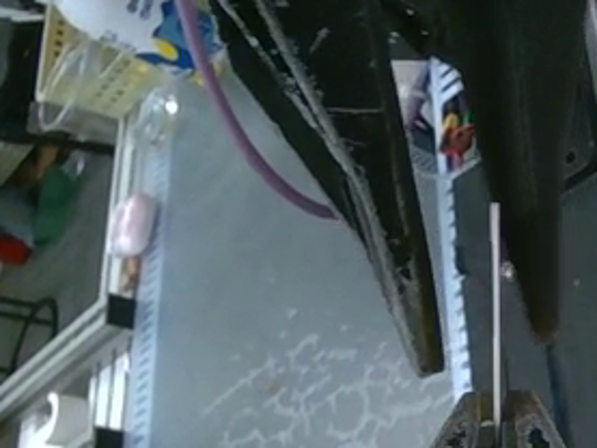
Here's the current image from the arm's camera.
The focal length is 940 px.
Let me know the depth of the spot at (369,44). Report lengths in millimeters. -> 140 millimeters.
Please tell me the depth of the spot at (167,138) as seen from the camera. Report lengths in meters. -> 0.929 meters.
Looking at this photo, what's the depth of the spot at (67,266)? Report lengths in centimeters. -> 342.7 centimeters.
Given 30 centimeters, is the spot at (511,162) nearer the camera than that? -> Yes.
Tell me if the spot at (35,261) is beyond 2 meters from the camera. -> Yes.
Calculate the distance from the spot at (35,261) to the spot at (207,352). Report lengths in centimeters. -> 313.5 centimeters.
